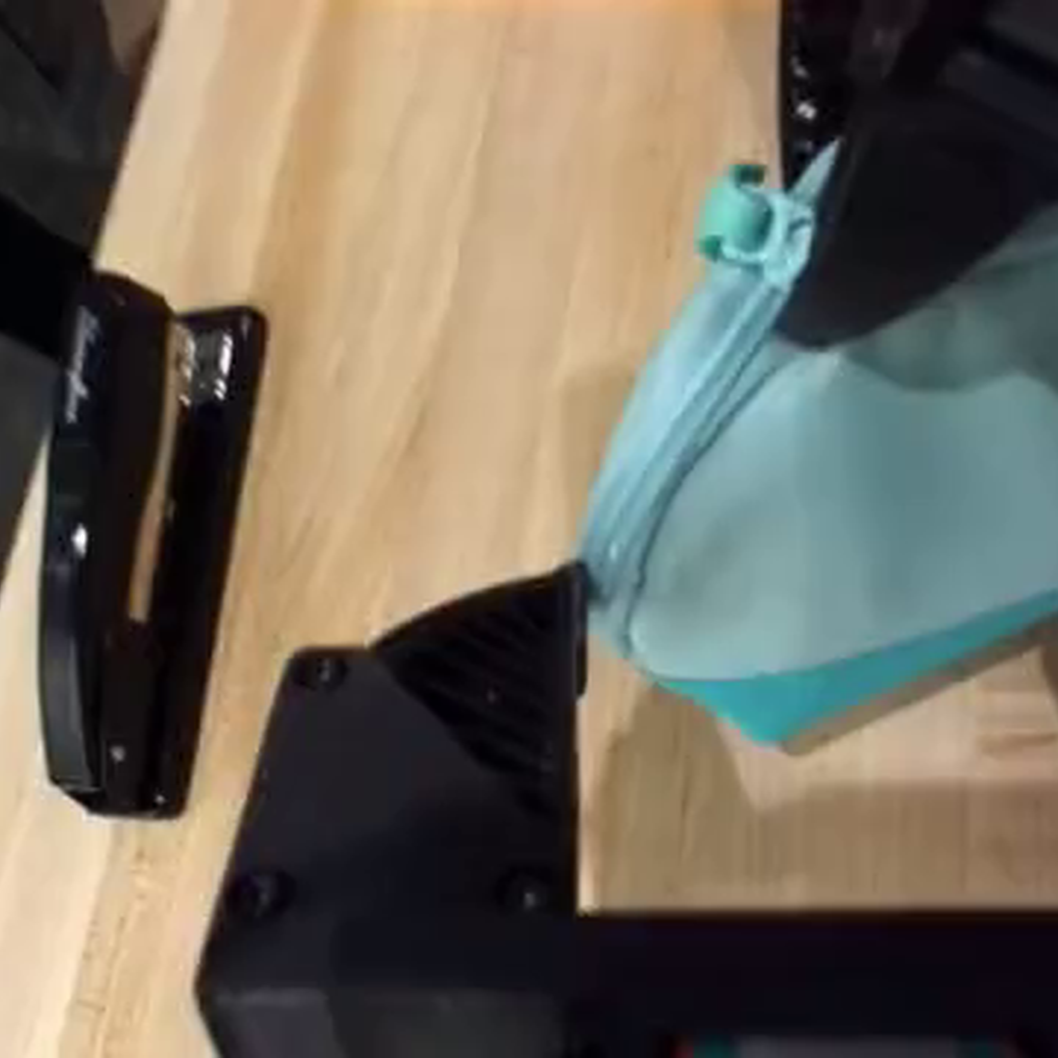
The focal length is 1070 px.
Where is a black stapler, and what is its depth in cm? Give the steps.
Location: (130, 545)
Endpoints: (85, 806), (172, 308)
Size in the image = √((172 − 85)² + (806 − 308)²) = 506 px
Actual size ≈ 16.9 cm
Distance = focal length × actual size ÷ size in the image = 1070 × 16.9 ÷ 506 = 35.7 cm
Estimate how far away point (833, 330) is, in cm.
16.9
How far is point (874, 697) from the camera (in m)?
0.284
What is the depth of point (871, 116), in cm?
12.7
